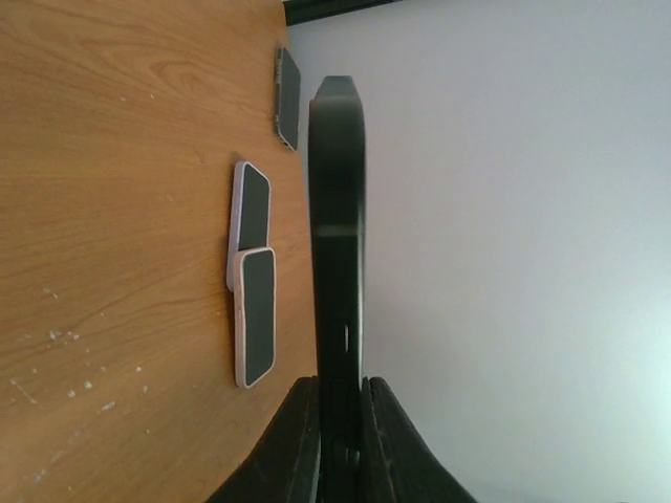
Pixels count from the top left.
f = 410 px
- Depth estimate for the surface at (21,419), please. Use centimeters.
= 22.5
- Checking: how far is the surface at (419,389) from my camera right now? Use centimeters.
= 75.6
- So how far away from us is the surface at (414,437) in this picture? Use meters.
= 0.065
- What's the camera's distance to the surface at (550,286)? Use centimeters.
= 67.1
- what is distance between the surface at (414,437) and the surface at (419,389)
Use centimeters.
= 74.1
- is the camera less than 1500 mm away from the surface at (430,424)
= Yes
